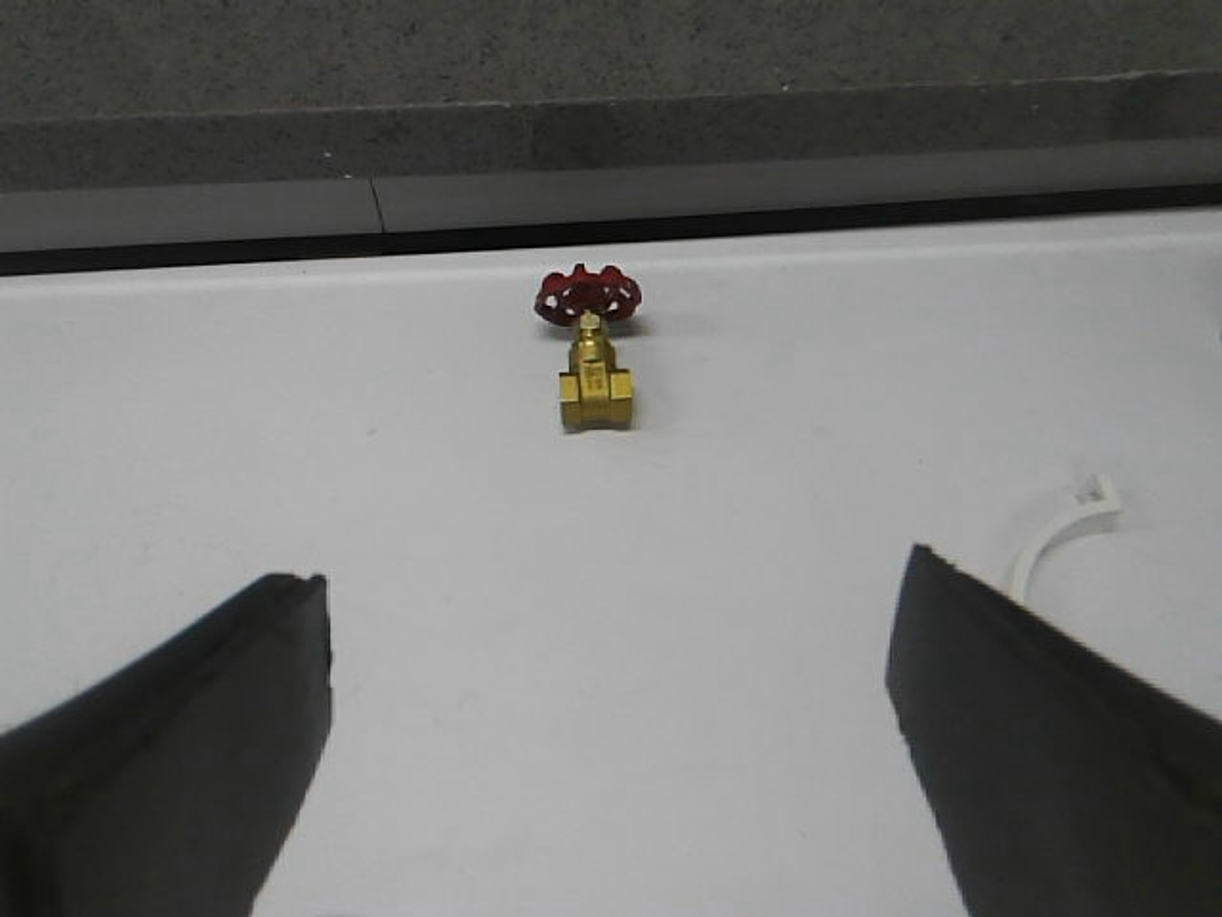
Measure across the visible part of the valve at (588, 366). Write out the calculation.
Actual size ≈ 7.1 cm
Endpoints: (588, 272), (588, 425)
Size in pixels = 425 − 272 = 153 px
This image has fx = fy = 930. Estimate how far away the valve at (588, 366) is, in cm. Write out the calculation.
Distance = focal length × actual size / size in pixels = 930 × 7.1 / 153 = 43.2 cm
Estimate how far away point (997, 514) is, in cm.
41.3
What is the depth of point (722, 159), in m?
0.46
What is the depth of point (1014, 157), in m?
0.50
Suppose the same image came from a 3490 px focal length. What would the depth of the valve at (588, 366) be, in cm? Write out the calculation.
Distance = focal length × actual size / size in pixels = 3490 × 7.1 / 153 = 162.0 cm
